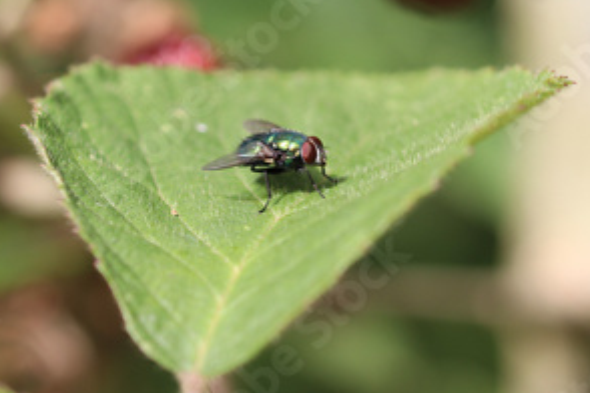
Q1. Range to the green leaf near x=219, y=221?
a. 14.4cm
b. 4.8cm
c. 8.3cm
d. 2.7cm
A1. a

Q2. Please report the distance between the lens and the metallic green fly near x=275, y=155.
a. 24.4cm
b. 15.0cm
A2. b

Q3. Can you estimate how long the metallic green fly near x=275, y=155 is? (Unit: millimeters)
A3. 11mm.

